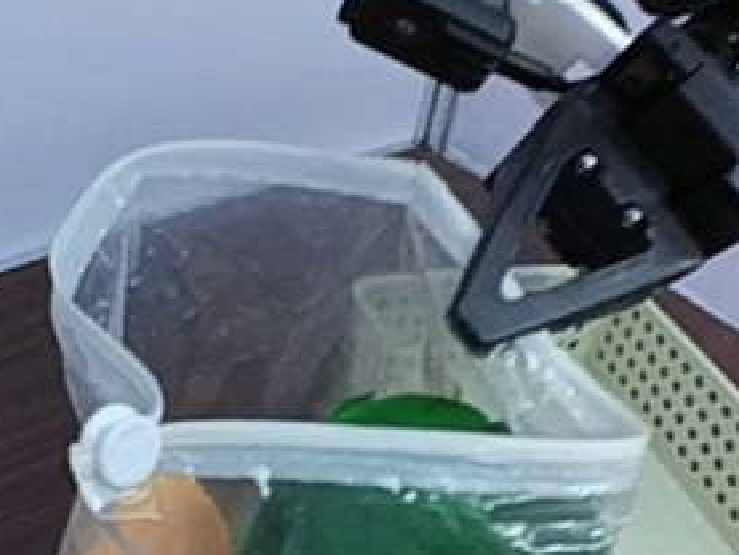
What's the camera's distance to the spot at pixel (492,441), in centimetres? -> 19.1 centimetres.
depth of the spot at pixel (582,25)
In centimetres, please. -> 28.4 centimetres.
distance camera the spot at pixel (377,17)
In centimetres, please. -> 28.6 centimetres.
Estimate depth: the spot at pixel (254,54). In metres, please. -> 0.768 metres.
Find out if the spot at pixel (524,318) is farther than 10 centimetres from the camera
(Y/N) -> Y.
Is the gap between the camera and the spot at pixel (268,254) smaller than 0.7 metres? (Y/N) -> Y.
